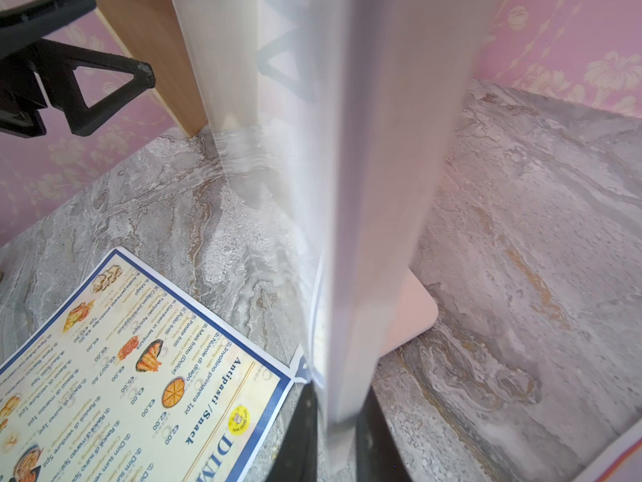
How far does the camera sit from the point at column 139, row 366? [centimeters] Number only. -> 27.3
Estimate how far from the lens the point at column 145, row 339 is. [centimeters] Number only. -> 28.7
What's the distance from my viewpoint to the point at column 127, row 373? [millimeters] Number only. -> 273
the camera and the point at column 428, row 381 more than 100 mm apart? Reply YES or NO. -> YES.
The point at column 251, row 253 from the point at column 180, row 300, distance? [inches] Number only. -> 3.4
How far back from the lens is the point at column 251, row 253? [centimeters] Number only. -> 30.9
